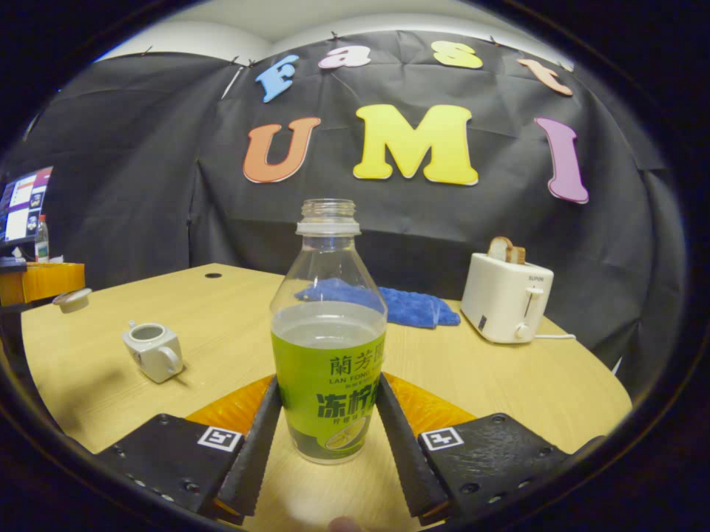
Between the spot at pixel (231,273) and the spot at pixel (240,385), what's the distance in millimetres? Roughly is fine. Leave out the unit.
597

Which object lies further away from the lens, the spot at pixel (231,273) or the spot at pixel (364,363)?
spot at pixel (231,273)

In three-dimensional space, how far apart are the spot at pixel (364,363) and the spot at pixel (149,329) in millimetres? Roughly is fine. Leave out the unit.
263

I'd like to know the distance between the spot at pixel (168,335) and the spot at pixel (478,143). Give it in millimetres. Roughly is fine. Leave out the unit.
821

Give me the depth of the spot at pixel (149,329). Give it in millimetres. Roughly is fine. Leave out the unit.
190

